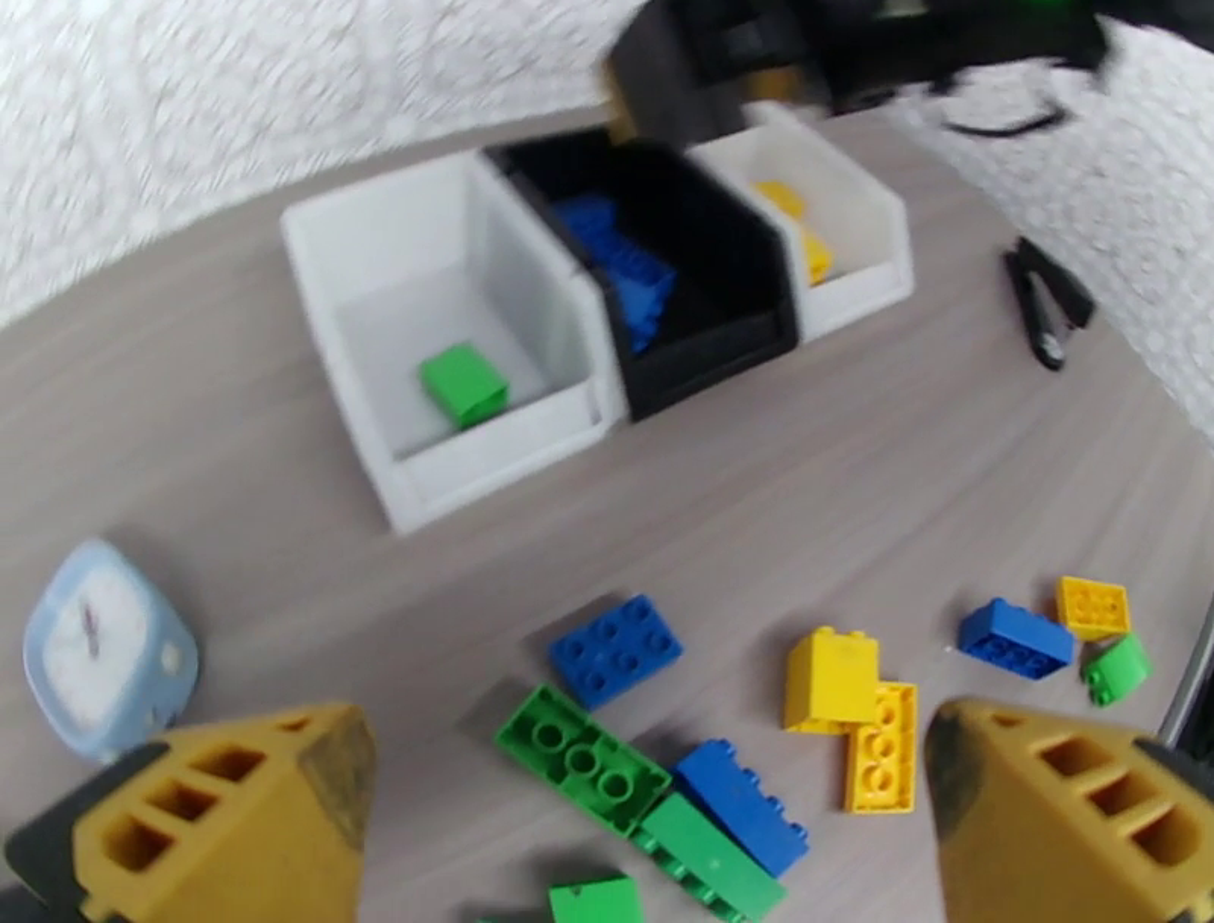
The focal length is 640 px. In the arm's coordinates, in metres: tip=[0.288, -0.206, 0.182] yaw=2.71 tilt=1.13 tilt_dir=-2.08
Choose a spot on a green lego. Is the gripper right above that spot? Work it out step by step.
Green lego: at (581, 756)
Where the gripper would land: (571, 810)
Error right in the image ≈ 0.003 m
Error up in the image ≈ 0.022 m
Image right, in the arm's axes = (cos(yaw), sin(yaw)) = (cos(2.71), sin(2.71)) = (-0.908, 0.418)
Image up, in the arm's axes = (-sin(yaw), cos(yaw)) = (-0.418, -0.908)
Move = error right × image right + error up × image up = 0.003 × (-0.908, 0.418) + 0.022 × (-0.418, -0.908) = (-0.012, -0.019) m
Goal = tip + move = (0.288, -0.206) + (-0.012, -0.019) = (0.276, -0.225) m
Length of the move = √((-0.012)² + (-0.019)²) = 0.022 m
Lined up (within 0.02 m)? 0.022 ≥ 0.02, so no
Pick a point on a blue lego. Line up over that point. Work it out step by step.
Blue lego: at (615, 648)
Where the gripper would land: (571, 810)
Error right in the image ≈ 0.015 m
Error up in the image ≈ 0.068 m
Image right, in the arm's axes = (cos(yaw), sin(yaw)) = (cos(2.71), sin(2.71)) = (-0.908, 0.418)
Image up, in the arm's axes = (-sin(yaw), cos(yaw)) = (-0.418, -0.908)
Move = error right × image right + error up × image up = 0.015 × (-0.908, 0.418) + 0.068 × (-0.418, -0.908) = (-0.042, -0.055) m
Goal = tip + move = (0.288, -0.206) + (-0.042, -0.055) = (0.246, -0.261) m
Length of the move = √((-0.042)² + (-0.055)²) = 0.069 m
Lined up before moving (within 0.02 m)? 0.069 ≥ 0.02, so no
